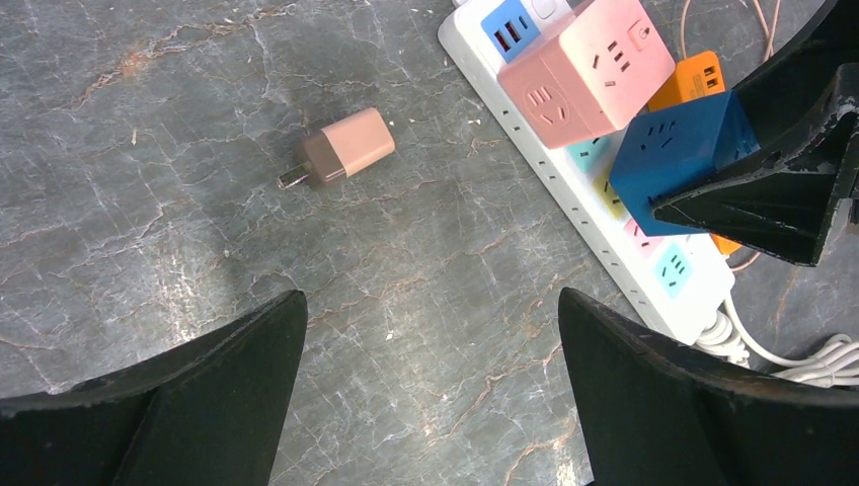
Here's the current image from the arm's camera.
Prompt: so where's the white power strip relative to the camera? x, y, z please, in metres, axes x right, y up, z backward.
Response: (0.177, -0.024, -0.328)

